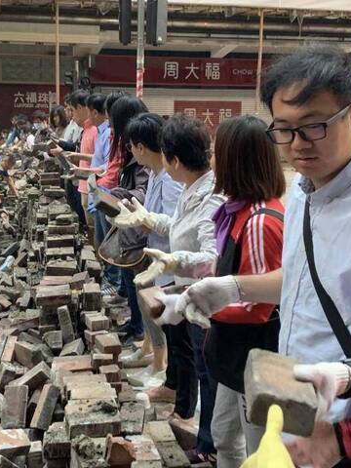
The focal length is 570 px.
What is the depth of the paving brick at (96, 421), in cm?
247.1
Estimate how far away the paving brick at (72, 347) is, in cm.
355.9
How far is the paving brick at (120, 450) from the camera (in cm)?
229.1
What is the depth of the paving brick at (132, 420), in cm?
269.9
